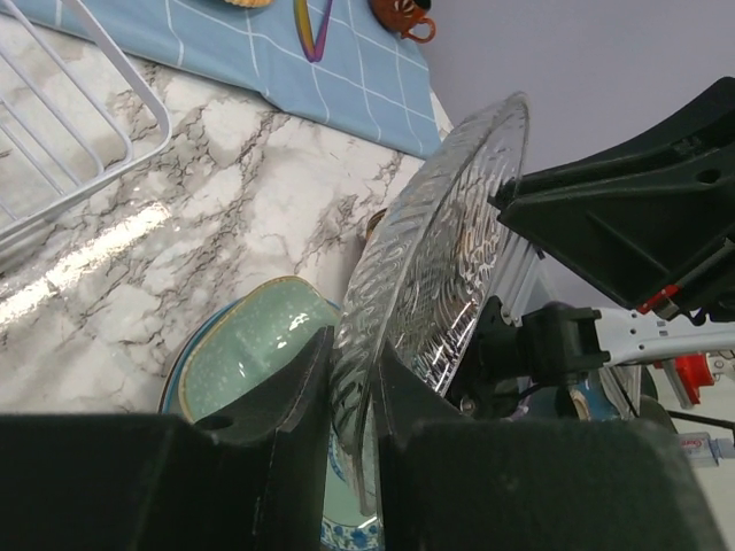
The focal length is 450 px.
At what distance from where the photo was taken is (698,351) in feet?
1.536

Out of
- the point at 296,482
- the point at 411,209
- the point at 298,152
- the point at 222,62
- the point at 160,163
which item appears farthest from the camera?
the point at 298,152

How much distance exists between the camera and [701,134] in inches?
7.71

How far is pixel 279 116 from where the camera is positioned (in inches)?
17.41

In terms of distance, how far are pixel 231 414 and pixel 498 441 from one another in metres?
0.057

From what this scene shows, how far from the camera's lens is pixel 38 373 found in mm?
256

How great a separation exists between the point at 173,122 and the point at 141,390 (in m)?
0.209

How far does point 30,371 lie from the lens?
25.3cm

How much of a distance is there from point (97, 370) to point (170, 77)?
0.239 m

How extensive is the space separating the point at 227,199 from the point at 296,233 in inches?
2.85

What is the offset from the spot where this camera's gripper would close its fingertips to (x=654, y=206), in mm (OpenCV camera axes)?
(124, -50, 36)

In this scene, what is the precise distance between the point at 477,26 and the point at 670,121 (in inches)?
20.73

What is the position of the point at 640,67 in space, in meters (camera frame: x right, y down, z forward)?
(0.356, -0.282, 0.587)

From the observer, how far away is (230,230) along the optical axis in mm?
371

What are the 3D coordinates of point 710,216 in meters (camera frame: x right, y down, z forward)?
(0.141, -0.027, 0.184)

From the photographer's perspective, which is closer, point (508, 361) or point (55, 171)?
point (55, 171)

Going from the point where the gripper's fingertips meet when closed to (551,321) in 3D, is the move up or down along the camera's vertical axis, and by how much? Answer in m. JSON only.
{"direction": "down", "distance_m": 0.027}

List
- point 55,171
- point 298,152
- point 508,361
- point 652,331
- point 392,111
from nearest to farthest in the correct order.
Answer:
1. point 55,171
2. point 298,152
3. point 652,331
4. point 508,361
5. point 392,111

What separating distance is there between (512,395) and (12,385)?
52.4 centimetres

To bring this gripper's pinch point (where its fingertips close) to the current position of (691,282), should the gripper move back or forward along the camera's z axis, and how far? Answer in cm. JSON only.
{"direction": "forward", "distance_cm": 5.6}

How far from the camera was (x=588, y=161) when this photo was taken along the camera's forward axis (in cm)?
20.4

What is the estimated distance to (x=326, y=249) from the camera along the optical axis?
0.445 m

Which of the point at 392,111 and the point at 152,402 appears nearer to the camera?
the point at 152,402

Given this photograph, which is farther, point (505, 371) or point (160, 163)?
point (505, 371)

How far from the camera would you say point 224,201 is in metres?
0.374

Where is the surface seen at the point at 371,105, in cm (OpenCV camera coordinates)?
(0.1, -21.8, 55.5)

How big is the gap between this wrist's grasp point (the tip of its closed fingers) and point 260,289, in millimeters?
173
